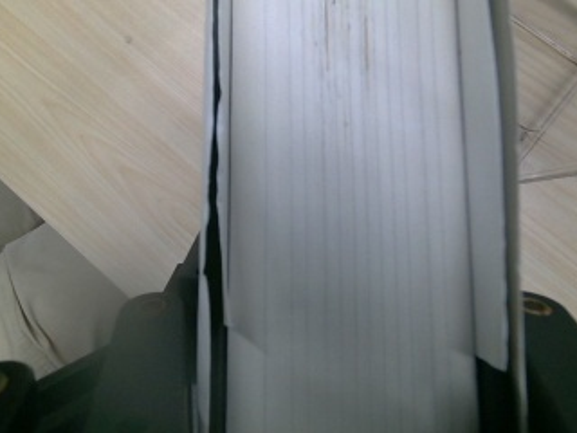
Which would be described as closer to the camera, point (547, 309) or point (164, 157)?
point (547, 309)

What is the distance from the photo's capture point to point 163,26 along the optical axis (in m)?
0.294

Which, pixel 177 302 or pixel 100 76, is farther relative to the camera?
pixel 100 76

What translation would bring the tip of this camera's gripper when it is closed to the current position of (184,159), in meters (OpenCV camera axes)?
(-0.084, -0.049, 0.179)

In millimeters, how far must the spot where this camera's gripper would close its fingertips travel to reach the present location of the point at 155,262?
212

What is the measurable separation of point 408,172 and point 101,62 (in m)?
0.307

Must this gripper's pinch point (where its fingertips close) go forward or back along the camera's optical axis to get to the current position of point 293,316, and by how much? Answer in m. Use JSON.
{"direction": "back", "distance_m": 0.047}

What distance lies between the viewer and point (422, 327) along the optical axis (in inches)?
2.56

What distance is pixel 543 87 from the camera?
0.870ft

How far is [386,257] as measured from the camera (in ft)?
0.214

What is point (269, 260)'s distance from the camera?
6.6 centimetres

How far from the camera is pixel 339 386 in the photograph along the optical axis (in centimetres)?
6.5

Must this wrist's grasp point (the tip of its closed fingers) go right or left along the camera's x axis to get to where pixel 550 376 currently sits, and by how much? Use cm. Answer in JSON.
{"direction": "right", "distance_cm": 3.2}

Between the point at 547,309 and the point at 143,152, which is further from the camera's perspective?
the point at 143,152

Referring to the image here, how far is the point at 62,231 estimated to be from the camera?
0.301 metres

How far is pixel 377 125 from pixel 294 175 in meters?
0.016

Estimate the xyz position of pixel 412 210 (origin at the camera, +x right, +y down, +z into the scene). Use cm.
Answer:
(2.0, -0.1, 6.5)

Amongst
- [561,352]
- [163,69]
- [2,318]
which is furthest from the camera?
[2,318]

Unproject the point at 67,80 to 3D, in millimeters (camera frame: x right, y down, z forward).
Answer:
(-173, -107, 302)

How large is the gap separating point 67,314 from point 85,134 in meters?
0.178

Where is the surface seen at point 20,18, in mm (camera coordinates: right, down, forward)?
(-214, -158, 307)

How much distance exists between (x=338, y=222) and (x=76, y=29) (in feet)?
1.076

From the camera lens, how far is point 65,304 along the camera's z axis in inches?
14.47

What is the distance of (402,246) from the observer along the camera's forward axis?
0.065 meters

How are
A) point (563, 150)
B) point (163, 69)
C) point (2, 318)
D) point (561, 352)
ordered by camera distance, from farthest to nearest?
point (2, 318) → point (163, 69) → point (563, 150) → point (561, 352)

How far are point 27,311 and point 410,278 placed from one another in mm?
407
